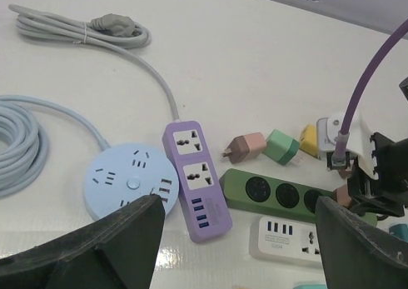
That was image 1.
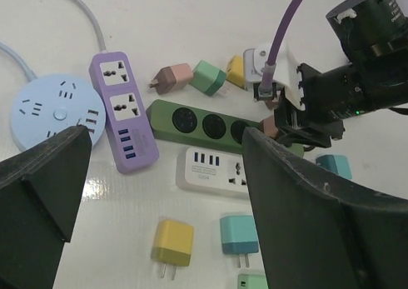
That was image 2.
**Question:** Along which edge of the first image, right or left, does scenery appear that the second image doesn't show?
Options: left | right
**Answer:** left

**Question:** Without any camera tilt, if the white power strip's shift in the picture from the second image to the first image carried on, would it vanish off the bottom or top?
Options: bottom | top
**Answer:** bottom

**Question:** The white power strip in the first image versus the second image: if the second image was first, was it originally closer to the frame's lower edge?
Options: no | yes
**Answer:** no

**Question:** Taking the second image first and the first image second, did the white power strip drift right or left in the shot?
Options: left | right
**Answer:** right

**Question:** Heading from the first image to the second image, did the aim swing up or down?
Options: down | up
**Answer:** down

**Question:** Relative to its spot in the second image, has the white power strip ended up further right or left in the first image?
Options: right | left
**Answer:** right

